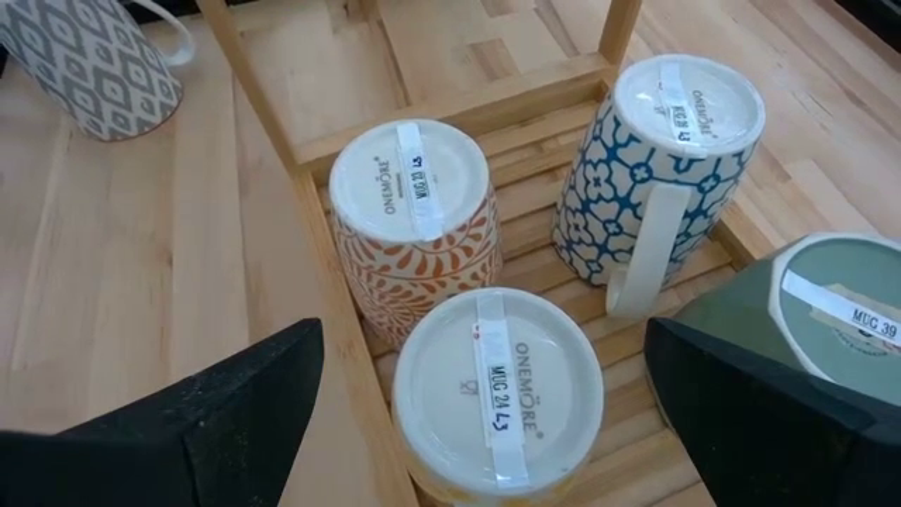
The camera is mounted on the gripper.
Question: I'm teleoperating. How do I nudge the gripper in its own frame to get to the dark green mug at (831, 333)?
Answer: Right: 12.5 centimeters, down: 2.5 centimeters, forward: 4.5 centimeters

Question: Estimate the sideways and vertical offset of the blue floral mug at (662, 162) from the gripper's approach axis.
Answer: Right: 7.9 centimeters, up: 2.6 centimeters

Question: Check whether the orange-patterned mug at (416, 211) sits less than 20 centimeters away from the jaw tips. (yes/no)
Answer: Yes

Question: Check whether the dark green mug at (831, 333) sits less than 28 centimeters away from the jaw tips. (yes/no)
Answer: Yes

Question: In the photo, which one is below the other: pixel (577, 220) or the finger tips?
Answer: The finger tips

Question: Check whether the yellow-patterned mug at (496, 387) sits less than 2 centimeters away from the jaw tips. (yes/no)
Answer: No

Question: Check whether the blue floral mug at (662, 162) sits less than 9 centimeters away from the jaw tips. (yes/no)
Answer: No

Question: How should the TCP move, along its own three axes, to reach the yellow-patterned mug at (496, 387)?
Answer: Right: 0.4 centimeters, down: 3.2 centimeters, forward: 2.2 centimeters

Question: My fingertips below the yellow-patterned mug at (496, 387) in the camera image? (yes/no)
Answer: No

